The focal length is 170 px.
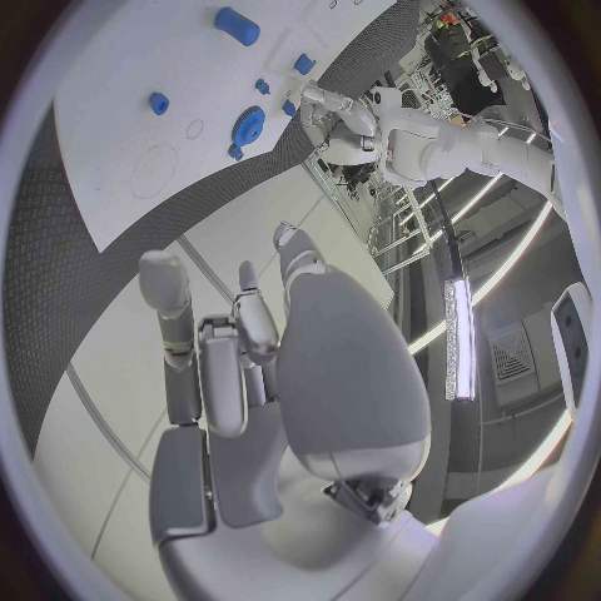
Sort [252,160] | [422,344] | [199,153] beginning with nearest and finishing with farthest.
[199,153] → [252,160] → [422,344]

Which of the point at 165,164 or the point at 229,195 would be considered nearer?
the point at 165,164

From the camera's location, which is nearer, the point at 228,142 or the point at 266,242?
the point at 228,142

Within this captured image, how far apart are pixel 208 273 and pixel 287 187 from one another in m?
0.79

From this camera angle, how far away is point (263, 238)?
1.03 m

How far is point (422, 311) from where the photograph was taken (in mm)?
2306

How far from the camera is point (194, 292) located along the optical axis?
752 mm

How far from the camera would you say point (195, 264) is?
0.77 metres

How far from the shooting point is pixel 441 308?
2036 mm

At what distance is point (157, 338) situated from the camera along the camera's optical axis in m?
0.86

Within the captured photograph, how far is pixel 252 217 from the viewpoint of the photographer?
1.00m

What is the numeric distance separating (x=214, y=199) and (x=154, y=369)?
1033mm

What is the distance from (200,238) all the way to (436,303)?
10.111 feet

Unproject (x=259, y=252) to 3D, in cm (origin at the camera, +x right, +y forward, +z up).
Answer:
(-21.5, 100.5, 23.6)

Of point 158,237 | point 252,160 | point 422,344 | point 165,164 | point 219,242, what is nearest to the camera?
point 165,164

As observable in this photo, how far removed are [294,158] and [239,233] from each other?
0.50 metres

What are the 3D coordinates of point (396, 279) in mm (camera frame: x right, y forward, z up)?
(1866, 2792, 307)

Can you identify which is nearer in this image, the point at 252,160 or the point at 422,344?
the point at 252,160

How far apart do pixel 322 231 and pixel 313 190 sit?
305mm

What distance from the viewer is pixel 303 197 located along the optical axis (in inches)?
49.15

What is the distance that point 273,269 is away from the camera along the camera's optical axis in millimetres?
1042

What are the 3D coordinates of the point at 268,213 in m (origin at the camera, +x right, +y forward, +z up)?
(-0.178, 1.074, 0.470)

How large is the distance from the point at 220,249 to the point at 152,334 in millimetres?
643
